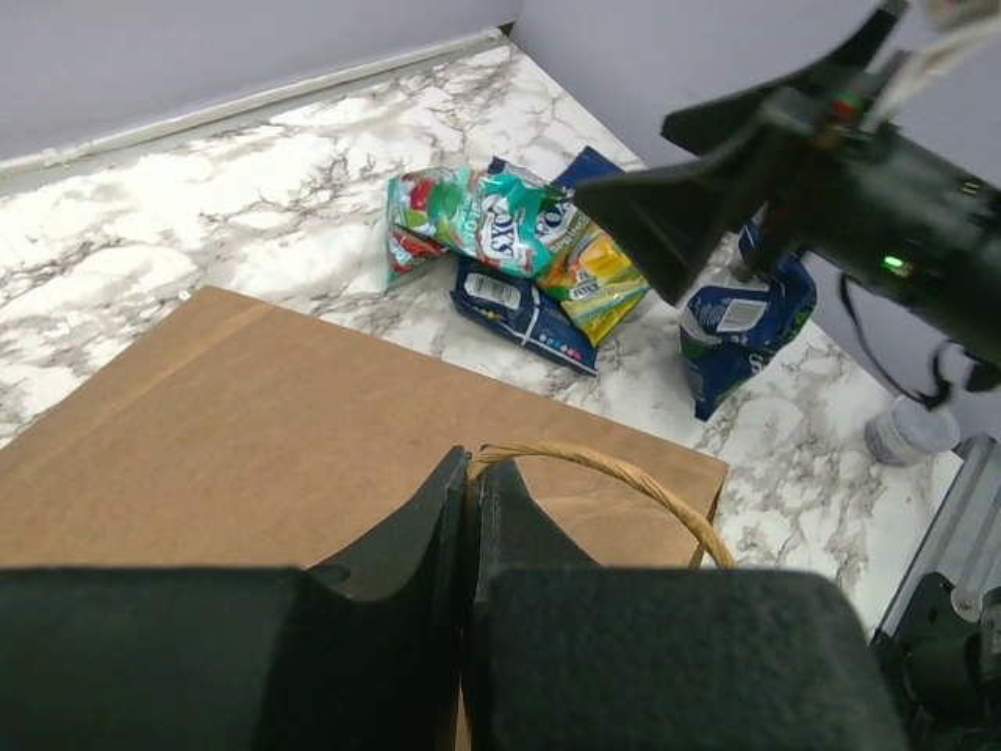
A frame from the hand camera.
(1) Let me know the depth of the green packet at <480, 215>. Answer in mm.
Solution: The distance between the lens and the green packet at <480, 215> is 521 mm.
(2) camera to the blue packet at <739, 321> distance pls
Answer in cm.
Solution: The z-distance from the camera to the blue packet at <739, 321> is 48.1 cm.
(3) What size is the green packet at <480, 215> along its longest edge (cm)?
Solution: A ruler laid along the green packet at <480, 215> would read about 13.1 cm.
